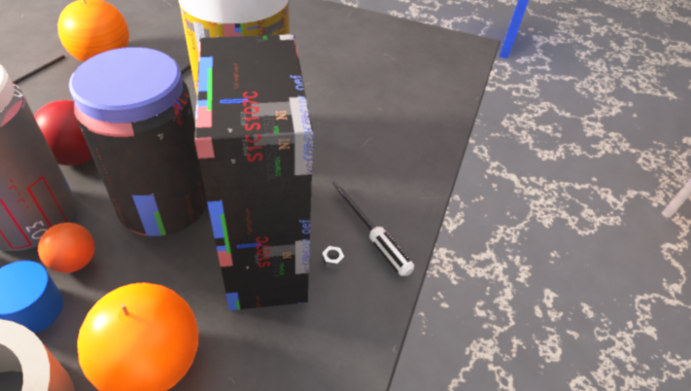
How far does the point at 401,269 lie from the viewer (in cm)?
40.5

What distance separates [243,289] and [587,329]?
1.23 meters

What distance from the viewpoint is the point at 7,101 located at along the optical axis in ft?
1.09

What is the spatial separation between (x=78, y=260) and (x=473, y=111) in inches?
17.06

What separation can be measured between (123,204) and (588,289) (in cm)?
136.0

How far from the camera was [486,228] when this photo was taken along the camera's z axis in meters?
1.54

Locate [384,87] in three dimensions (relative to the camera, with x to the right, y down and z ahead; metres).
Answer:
(0.046, -0.130, 0.597)

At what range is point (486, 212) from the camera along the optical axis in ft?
5.19

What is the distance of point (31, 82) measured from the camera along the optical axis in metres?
0.56

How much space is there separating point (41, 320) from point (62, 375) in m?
0.06

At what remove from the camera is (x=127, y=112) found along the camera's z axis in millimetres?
326

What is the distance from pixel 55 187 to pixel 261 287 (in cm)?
19.1

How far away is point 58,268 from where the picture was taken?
1.221 ft

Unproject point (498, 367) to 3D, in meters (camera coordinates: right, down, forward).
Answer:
(0.377, 0.425, 1.234)

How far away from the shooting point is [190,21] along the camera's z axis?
38.3cm

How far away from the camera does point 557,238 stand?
1.53 m

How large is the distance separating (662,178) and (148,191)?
1.85 m

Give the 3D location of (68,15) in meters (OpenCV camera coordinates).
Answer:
(-0.307, -0.200, 0.539)
